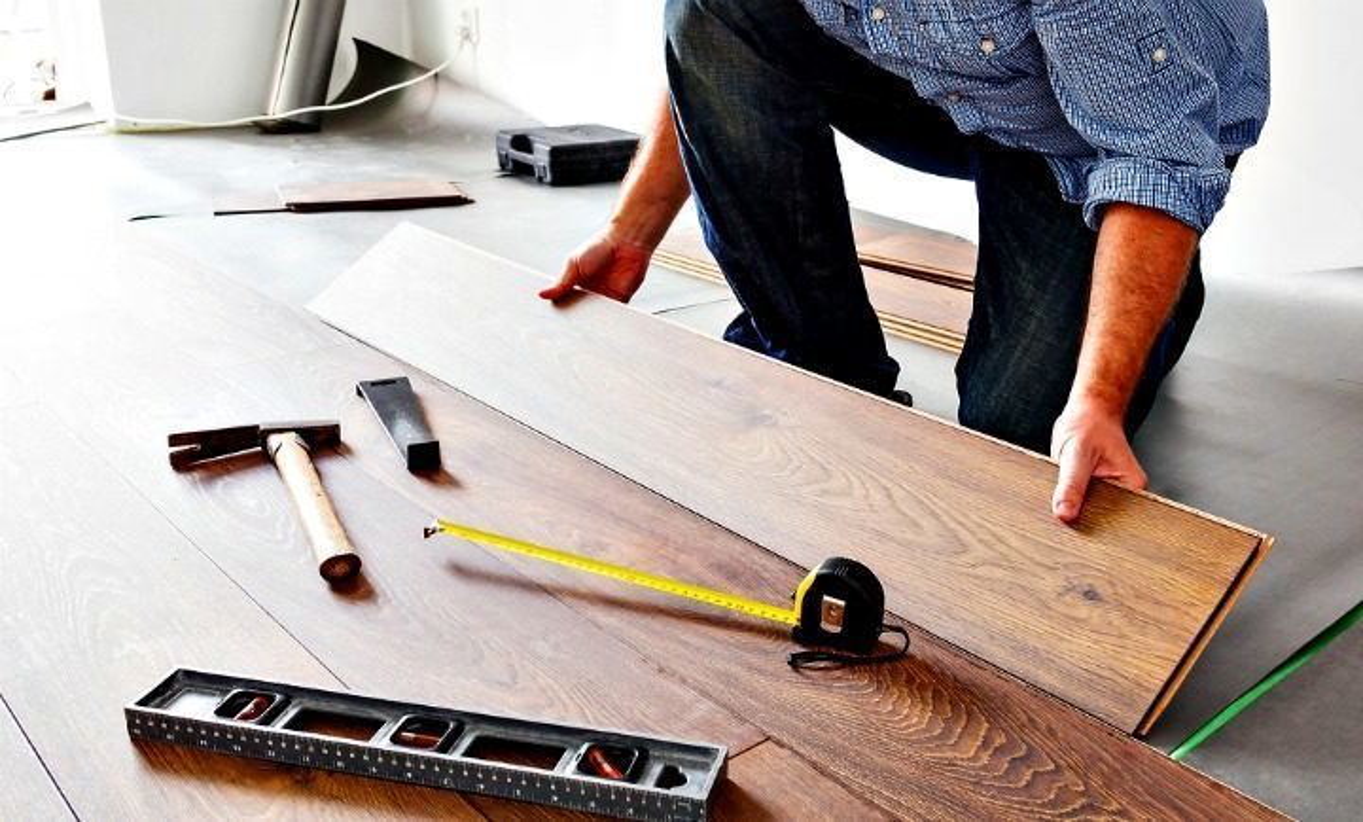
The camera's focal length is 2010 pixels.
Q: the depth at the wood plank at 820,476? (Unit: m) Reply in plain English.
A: Maybe 1.83 m.
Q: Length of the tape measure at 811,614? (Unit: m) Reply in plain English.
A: I'd put the tape measure at 811,614 at 0.40 m.
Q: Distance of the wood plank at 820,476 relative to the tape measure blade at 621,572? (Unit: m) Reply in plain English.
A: Approximately 0.22 m.
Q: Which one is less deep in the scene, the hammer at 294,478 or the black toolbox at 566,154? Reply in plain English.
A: The hammer is in front.
